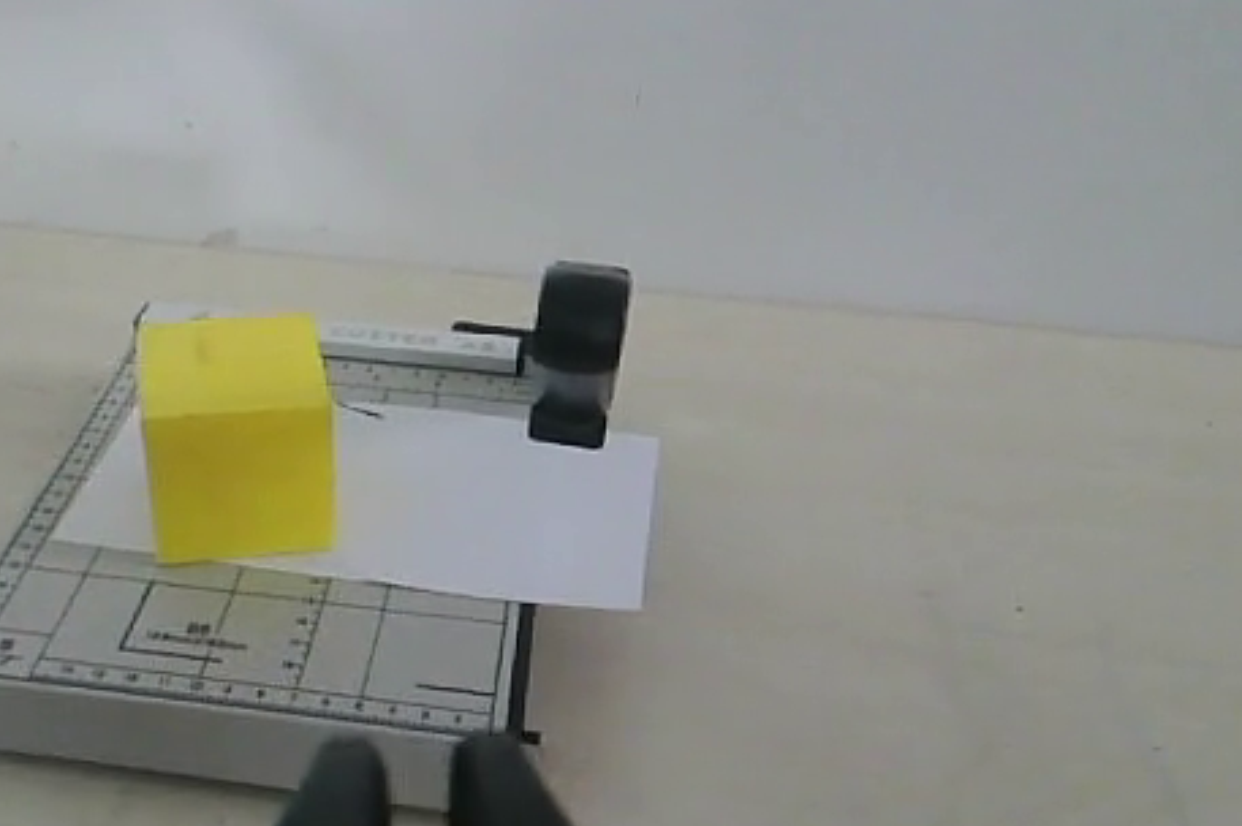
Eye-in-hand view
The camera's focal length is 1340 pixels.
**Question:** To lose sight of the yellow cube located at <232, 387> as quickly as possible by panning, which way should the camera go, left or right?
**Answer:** Right.

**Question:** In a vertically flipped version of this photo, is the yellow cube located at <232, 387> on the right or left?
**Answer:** Left.

